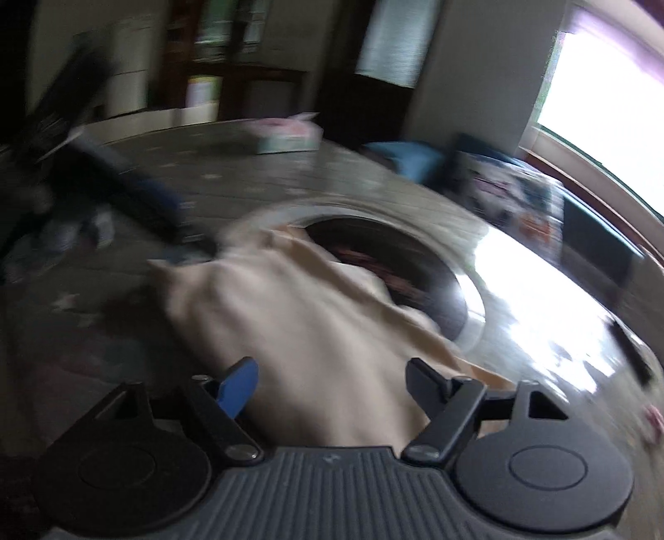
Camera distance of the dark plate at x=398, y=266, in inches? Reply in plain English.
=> The dark plate at x=398, y=266 sits 14.1 in from the camera.
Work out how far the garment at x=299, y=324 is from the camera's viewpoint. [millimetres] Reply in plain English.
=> The garment at x=299, y=324 lies at roughly 225 mm from the camera.
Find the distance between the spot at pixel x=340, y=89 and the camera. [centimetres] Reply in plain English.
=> The z-distance from the camera to the spot at pixel x=340, y=89 is 222.1 cm.
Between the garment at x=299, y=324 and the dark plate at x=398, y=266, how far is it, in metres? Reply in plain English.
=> The 3D distance between the dark plate at x=398, y=266 and the garment at x=299, y=324 comes to 0.176 m.
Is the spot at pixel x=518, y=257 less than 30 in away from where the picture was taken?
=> yes
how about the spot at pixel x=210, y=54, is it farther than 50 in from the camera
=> yes
